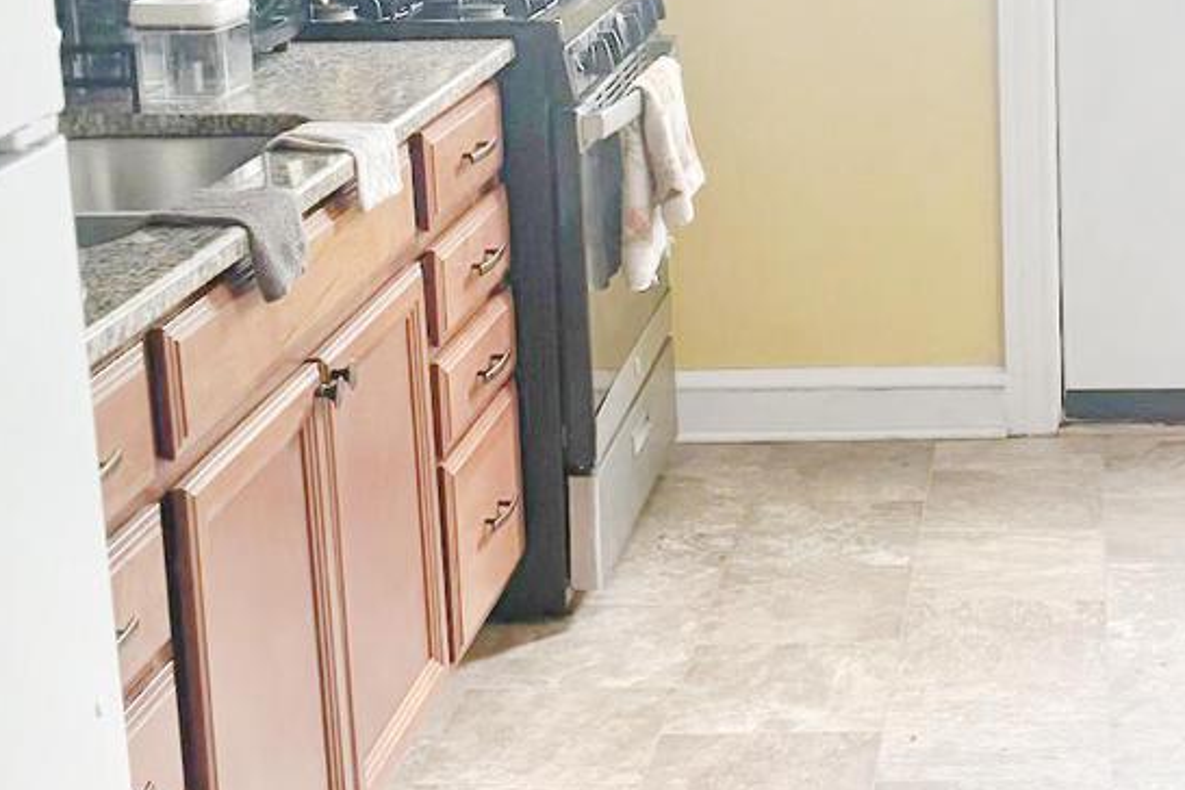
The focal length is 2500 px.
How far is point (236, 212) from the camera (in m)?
2.468
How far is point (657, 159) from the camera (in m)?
4.064
